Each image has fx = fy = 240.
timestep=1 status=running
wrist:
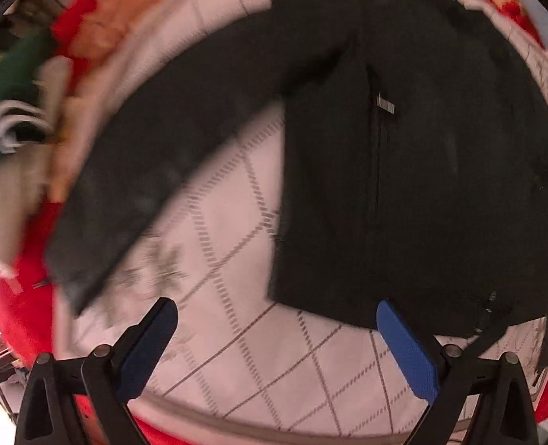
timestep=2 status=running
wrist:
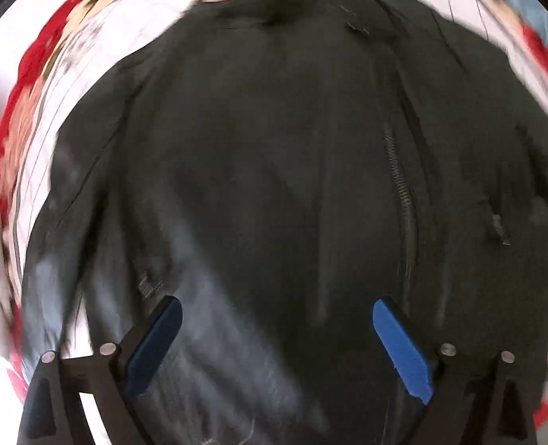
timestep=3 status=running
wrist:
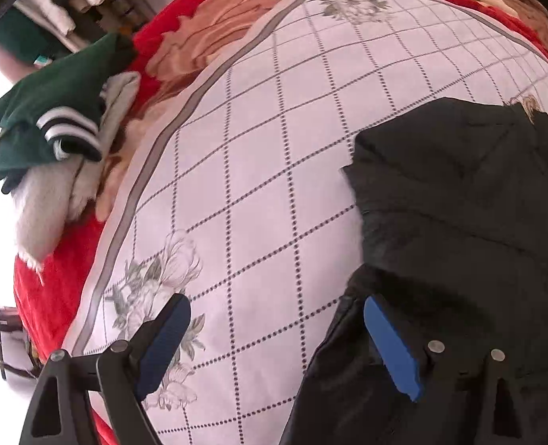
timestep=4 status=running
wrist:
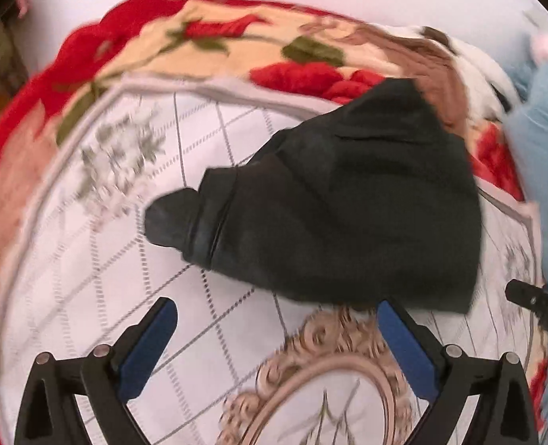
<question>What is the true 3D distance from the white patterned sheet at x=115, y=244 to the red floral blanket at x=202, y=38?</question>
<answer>15.0 inches</answer>
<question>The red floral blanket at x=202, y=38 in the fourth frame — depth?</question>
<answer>13.1 inches</answer>
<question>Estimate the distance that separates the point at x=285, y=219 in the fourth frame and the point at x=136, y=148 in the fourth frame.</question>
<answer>7.5 inches</answer>
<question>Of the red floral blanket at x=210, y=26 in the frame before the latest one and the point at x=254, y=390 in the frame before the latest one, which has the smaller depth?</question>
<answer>the point at x=254, y=390 in the frame before the latest one</answer>
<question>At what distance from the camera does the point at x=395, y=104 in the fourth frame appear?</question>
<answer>7.8 inches</answer>
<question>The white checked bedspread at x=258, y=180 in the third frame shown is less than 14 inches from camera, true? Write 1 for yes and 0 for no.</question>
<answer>1</answer>
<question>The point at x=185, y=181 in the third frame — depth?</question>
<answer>8.9 inches</answer>
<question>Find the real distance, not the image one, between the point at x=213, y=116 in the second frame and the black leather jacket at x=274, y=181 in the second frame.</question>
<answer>3.5 inches</answer>
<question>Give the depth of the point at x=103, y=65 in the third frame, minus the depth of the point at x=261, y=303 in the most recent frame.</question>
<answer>1.9 inches</answer>
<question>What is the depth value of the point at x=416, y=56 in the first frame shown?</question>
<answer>6.7 inches</answer>
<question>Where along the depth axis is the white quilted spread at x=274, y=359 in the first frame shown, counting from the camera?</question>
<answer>6.7 inches</answer>
